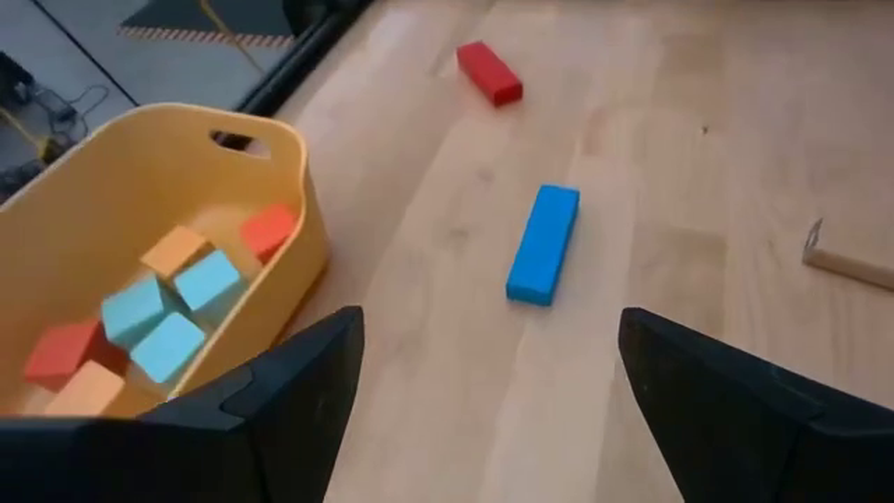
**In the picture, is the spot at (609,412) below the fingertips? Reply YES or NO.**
YES

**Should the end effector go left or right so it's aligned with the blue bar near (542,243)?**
Right

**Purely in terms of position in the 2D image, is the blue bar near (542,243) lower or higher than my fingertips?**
Higher

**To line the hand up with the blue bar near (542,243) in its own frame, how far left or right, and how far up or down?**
Right 4.0cm; down 2.4cm

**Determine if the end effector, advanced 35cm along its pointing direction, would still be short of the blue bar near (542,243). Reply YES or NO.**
NO

